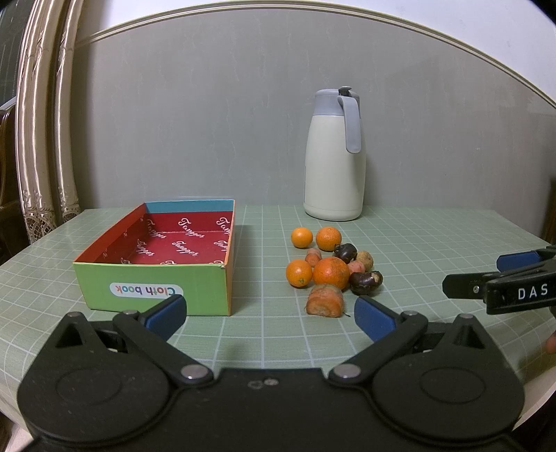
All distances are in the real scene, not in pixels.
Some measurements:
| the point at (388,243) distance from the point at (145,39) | 30.5 in |
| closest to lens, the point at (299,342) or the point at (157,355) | the point at (157,355) |
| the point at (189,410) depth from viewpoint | 1.8 in |
